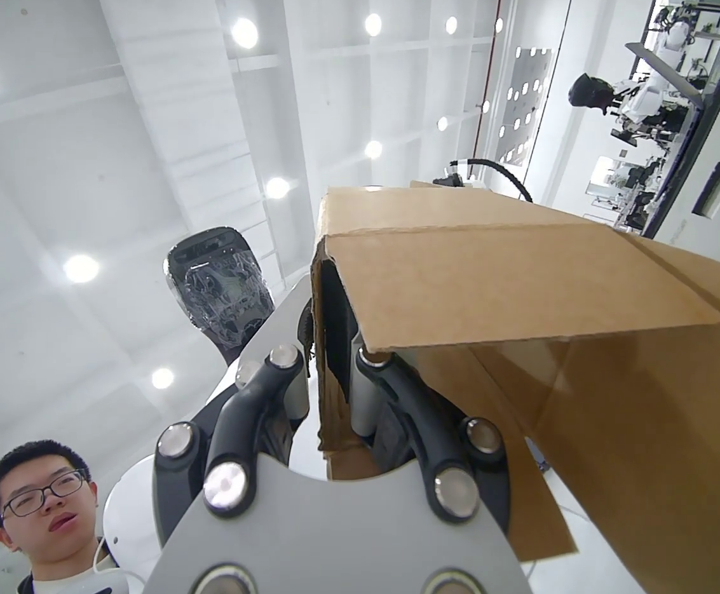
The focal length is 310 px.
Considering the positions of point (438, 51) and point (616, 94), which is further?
point (438, 51)

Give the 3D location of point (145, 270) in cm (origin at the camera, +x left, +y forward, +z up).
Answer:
(236.0, 319.2, 27.2)

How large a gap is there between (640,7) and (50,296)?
32.836 feet

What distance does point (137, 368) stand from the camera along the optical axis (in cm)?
354.9

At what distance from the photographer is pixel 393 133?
563.4 cm

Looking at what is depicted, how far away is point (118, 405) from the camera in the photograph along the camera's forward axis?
3548 mm

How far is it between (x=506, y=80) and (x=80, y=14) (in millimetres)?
8167

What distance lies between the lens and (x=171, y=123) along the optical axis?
2735 millimetres

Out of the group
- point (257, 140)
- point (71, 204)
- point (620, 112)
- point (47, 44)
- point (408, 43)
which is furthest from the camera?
point (408, 43)

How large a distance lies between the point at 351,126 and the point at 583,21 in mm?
5580

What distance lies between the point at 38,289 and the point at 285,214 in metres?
2.858

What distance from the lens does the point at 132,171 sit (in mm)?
2788

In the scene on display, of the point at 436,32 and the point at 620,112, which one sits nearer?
the point at 620,112

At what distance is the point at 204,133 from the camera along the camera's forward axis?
300.0cm

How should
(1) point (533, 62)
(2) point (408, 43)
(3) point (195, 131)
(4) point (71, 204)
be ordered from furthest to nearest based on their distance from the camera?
1. (1) point (533, 62)
2. (2) point (408, 43)
3. (3) point (195, 131)
4. (4) point (71, 204)

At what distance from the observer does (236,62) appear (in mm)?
3202

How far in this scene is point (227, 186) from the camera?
3.398m

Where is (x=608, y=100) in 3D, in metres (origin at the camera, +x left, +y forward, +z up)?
(-1.549, 1.773, 1.217)

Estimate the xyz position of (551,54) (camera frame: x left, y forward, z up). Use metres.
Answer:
(-4.305, 6.333, 5.420)

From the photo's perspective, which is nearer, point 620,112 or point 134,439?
point 620,112

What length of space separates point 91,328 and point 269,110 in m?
3.301

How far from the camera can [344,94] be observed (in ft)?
14.761

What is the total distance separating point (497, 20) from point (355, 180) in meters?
5.220
